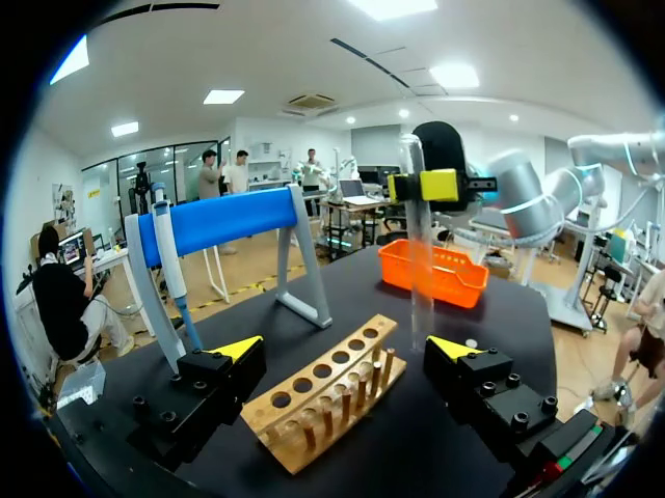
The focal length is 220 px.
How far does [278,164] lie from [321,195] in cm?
214.7

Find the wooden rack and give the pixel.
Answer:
[313,398]

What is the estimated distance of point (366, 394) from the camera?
0.864 feet

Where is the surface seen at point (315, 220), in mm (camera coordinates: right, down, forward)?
(-623, -872, 4813)

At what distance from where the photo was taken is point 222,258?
284.6 cm

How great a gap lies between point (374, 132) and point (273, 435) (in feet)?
21.190

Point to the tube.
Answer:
(418, 250)

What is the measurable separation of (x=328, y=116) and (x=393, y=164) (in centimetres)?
216.0

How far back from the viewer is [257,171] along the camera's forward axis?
4.243m

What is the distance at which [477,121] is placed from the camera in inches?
134.82

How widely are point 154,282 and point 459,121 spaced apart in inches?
217.59

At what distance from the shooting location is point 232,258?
284.3 cm

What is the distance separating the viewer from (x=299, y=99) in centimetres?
321.4

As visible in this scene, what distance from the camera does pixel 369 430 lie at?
8.75 inches

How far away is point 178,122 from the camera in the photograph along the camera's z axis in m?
2.941

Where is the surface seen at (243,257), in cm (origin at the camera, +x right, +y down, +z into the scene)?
(-139.8, -2.8, 287.4)

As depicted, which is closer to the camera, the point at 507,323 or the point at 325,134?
the point at 507,323

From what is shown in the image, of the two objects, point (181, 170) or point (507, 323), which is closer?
point (507, 323)
